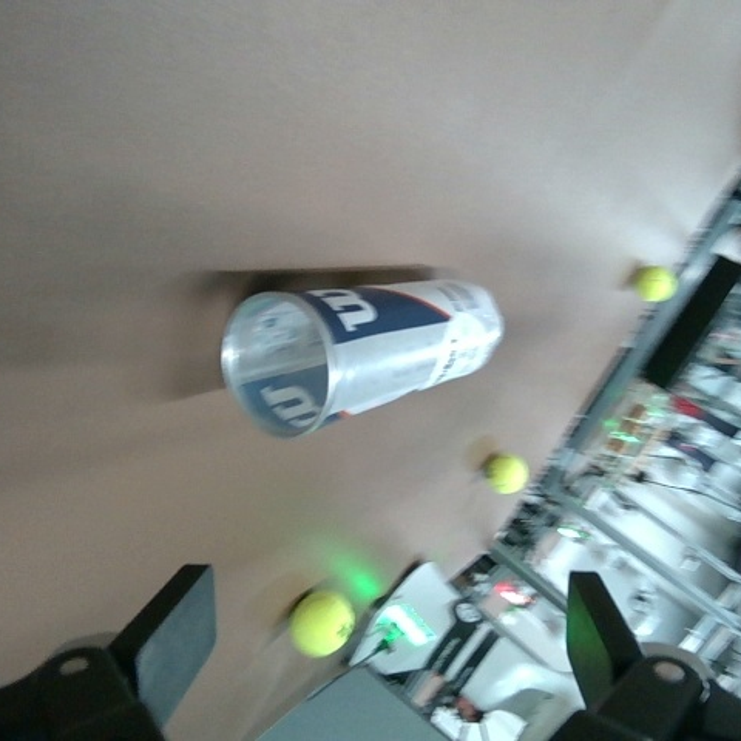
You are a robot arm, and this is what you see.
1. Would moving the gripper 0.3 m in its pointing direction leave it still before the can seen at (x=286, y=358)? Answer yes or no.
no
2. Gripper-to-can alignment offset, please.
left 0.070 m, up 0.057 m
